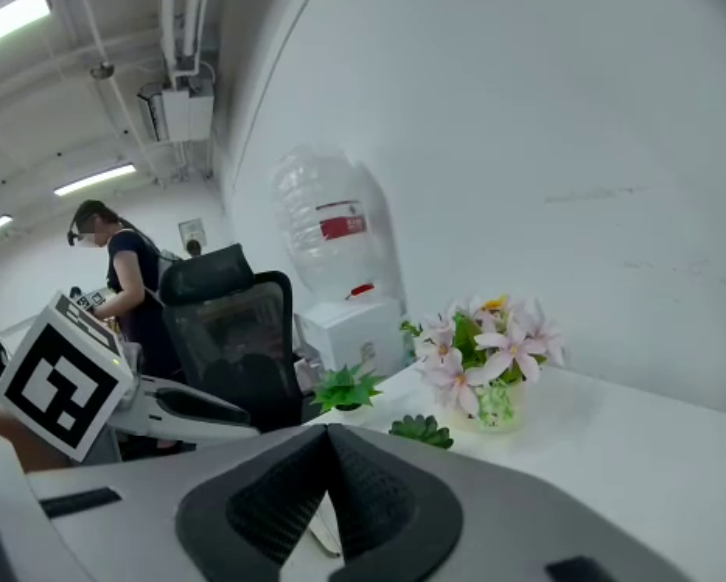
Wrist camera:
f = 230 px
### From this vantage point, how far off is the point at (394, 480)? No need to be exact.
Approx. 6 cm

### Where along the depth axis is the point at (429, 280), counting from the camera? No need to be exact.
Approx. 67 cm

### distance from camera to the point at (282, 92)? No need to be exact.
Approx. 102 cm

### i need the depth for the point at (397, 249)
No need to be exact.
Approx. 74 cm

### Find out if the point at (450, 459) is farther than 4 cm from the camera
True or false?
True

